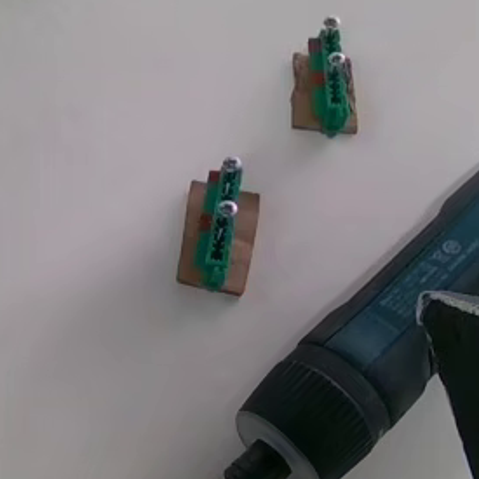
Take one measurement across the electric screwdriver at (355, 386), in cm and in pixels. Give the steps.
Real size ≈ 3.6 cm
Edges: (306, 336), (393, 424)
Apparent size = √((393 − 306)² + (424 − 336)²) = 124 px
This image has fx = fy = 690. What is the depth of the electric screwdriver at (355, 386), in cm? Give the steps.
Depth = focal length × real size ÷ apparent size = 690 × 3.6 ÷ 124 = 20.0 cm
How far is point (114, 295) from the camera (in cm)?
24.8
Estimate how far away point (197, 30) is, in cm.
30.4
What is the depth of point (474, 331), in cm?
8.9
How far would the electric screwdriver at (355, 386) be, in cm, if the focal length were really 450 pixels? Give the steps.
Depth = focal length × real size ÷ apparent size = 450 × 3.6 ÷ 124 = 13.1 cm
